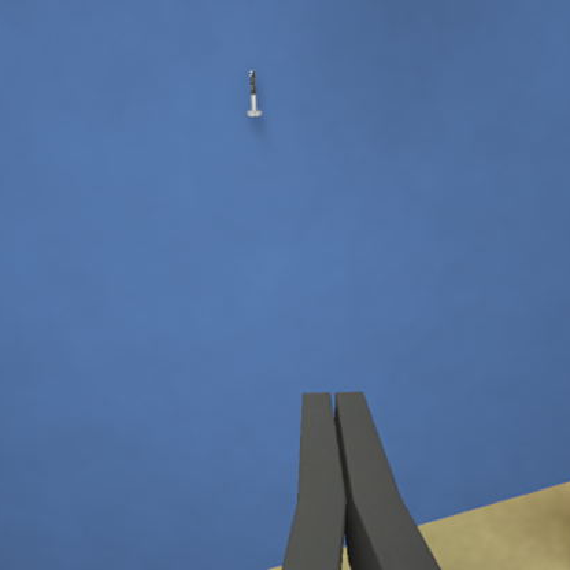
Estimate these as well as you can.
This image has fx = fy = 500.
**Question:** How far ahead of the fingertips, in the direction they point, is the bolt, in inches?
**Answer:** 10.8

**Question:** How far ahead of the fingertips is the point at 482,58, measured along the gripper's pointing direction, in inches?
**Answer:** 11.4

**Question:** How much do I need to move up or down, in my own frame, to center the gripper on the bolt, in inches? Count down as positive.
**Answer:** -0.1

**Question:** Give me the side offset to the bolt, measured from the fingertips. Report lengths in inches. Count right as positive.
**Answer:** -0.9

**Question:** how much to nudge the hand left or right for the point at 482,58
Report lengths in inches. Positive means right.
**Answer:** 5.3

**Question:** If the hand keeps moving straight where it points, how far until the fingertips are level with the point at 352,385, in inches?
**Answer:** 11.3

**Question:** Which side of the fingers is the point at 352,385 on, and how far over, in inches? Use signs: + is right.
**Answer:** 2.5

